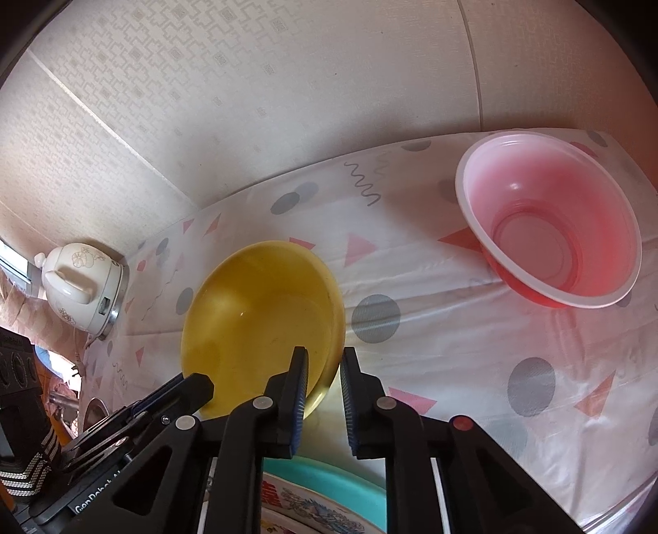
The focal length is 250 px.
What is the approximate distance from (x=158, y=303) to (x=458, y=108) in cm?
41.8

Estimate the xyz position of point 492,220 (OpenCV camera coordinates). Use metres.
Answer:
(0.109, -0.043, 0.134)

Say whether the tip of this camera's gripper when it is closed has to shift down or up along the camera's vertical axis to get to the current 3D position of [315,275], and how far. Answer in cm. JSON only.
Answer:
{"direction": "up", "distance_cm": 4.2}

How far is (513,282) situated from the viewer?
9.4cm

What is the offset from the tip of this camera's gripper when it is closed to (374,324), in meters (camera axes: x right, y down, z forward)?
(0.029, -0.014, 0.019)

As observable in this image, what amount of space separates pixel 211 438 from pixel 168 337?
0.697 feet

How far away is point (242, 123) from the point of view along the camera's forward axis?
217mm

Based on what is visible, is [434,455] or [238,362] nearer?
[434,455]

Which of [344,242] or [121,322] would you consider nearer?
[344,242]

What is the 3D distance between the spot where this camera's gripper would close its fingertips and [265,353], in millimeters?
46

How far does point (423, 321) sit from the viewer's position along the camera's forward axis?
136mm

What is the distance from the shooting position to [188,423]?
0.063 meters

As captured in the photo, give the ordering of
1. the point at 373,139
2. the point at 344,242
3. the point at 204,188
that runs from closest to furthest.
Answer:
the point at 344,242, the point at 373,139, the point at 204,188

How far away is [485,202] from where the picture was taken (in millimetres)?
121

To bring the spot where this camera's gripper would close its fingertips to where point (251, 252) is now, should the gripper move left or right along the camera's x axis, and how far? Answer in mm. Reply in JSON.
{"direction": "left", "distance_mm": 45}

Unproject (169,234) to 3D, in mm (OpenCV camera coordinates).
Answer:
(-238, -82, 331)

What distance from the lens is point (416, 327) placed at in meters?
0.136

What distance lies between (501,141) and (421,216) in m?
0.081

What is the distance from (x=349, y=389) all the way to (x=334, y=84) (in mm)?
252

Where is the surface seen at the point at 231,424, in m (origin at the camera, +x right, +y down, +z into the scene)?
(-0.028, 0.042, 0.065)

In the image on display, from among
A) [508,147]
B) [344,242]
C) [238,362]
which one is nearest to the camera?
[508,147]

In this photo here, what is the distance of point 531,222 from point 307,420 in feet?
0.644

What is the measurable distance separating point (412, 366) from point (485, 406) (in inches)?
1.91

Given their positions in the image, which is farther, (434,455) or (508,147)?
(508,147)

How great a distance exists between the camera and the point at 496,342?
0.112 metres

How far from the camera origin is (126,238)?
35.3 centimetres

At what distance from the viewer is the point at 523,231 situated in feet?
0.415
